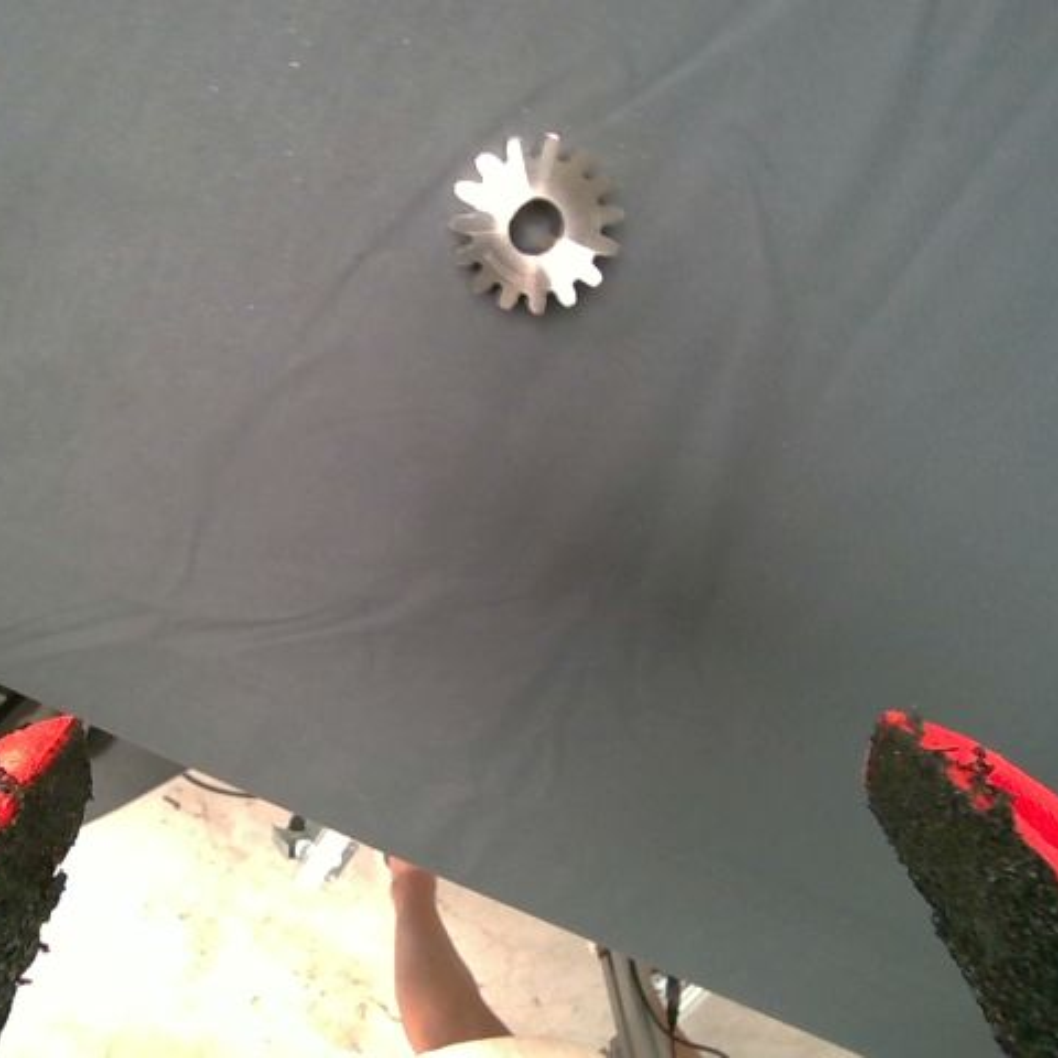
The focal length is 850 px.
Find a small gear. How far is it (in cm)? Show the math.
Pixel: (534, 236)
Opposite edges: (462, 264), (610, 185)
Size in the image = √((610 - 462)² + (264 - 185)²) = 168 px
True size ≈ 5.2 cm
Depth = focal length × true size / size in the image = 850 × 5.2 / 168 = 26.3 cm
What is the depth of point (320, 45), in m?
0.258
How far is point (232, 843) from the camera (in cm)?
161.8
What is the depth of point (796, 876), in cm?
38.5
